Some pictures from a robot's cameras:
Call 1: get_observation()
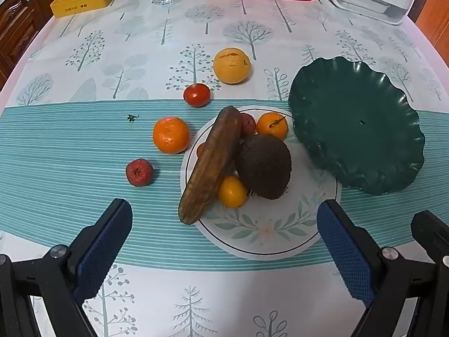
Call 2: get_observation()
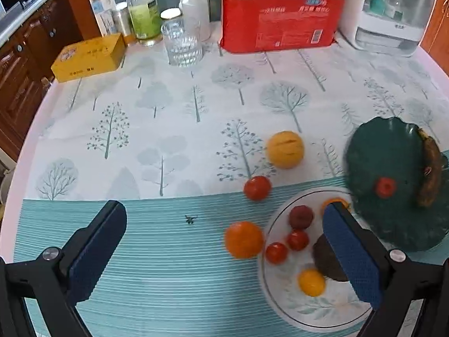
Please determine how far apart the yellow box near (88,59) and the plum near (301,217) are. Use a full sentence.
The yellow box near (88,59) and the plum near (301,217) are 53.4 cm apart.
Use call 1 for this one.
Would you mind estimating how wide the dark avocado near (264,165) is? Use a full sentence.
Side to side, the width of the dark avocado near (264,165) is about 6.2 cm.
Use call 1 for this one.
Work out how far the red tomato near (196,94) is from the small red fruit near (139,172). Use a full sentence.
The segment joining the red tomato near (196,94) and the small red fruit near (139,172) has a length of 12.8 cm.
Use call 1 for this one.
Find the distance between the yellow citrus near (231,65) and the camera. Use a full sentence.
The depth of the yellow citrus near (231,65) is 32.2 cm.
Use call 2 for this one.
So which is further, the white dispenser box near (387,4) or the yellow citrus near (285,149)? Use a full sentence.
Of the white dispenser box near (387,4) and the yellow citrus near (285,149), the more remote from the camera is the white dispenser box.
